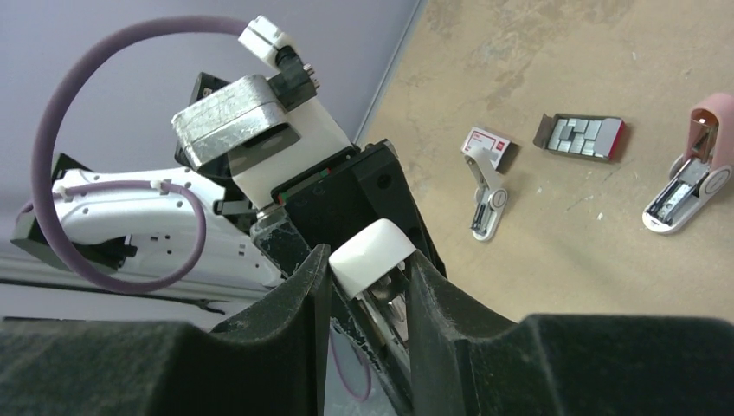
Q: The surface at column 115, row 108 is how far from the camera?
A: 24.8 in
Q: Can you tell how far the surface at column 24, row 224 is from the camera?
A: 13.0 in
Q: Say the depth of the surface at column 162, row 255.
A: 17.3 in
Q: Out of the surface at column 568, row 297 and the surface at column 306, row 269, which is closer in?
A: the surface at column 306, row 269
